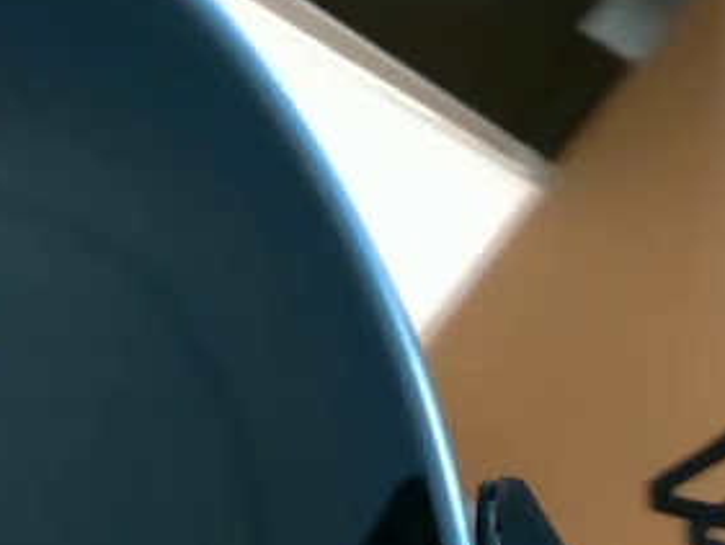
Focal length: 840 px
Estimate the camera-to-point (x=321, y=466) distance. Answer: 12.2 cm
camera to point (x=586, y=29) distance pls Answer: 102.0 cm
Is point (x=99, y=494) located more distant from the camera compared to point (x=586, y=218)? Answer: no
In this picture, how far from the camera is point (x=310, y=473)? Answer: 12.3 cm
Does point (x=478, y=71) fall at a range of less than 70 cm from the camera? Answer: no
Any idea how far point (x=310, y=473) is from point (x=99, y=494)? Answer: 3.7 cm
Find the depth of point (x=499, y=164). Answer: 96.7 cm
